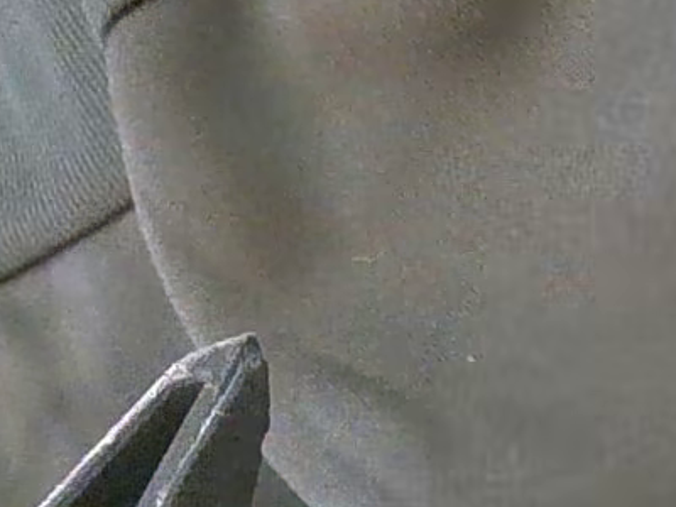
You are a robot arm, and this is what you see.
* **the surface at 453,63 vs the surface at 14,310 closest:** the surface at 453,63
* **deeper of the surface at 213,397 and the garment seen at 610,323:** the garment seen at 610,323
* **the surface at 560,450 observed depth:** 6.5 inches
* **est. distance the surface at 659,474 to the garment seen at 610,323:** 1.0 inches
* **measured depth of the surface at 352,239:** 7.4 inches
